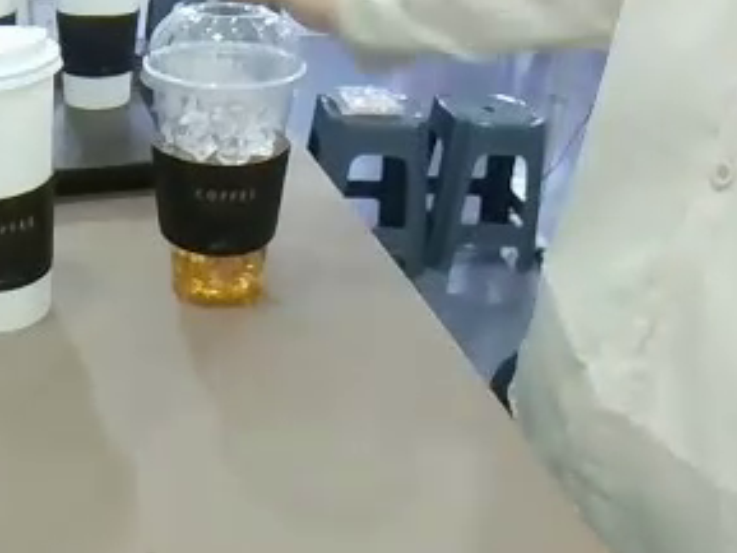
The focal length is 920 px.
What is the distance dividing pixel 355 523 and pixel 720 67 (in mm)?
274

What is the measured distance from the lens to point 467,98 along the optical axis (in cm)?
249.5

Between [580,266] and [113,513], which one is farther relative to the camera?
[580,266]

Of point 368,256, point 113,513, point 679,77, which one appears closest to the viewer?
point 113,513

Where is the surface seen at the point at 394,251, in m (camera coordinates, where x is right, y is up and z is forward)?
(0.068, 0.068, 2.424)

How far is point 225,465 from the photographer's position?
1.420 ft

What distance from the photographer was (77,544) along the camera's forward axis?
14.81 inches

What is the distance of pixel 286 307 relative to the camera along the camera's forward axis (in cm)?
56.9

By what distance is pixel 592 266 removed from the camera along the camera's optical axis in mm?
501

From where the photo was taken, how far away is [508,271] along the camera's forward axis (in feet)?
8.23

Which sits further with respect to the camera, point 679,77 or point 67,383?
point 67,383

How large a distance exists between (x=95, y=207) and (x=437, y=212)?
1788mm

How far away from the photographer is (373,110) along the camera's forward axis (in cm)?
228.0

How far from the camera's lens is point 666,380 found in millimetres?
442

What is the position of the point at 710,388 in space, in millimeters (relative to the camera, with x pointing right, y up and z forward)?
(163, -49, 419)

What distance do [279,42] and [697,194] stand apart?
0.23m

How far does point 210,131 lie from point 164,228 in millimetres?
75

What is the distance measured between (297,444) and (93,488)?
104 mm

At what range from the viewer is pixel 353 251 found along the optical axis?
641 mm

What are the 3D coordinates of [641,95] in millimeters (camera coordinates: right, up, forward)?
(142, 95, 462)

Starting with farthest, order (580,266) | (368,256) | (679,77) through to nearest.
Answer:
(368,256) → (580,266) → (679,77)

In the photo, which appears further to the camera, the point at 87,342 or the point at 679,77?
the point at 87,342

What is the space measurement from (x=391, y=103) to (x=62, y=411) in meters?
1.98
